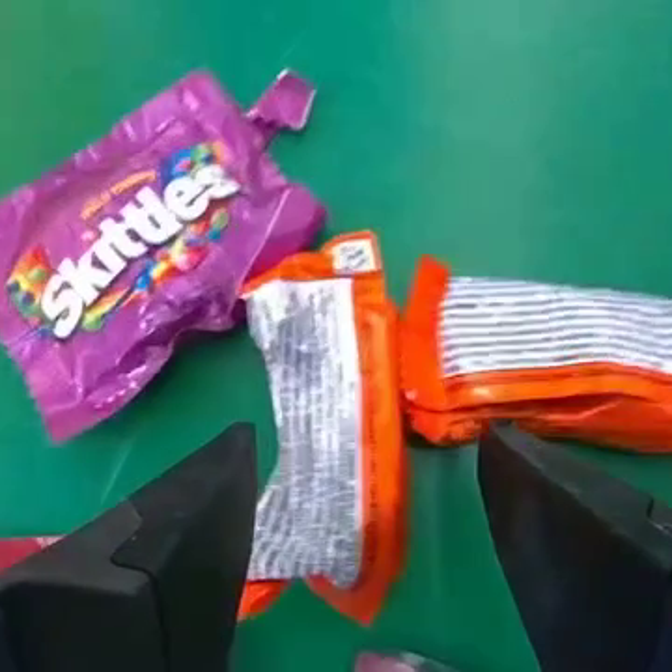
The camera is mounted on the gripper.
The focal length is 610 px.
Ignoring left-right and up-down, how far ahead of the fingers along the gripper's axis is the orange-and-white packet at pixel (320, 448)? 8 millimetres
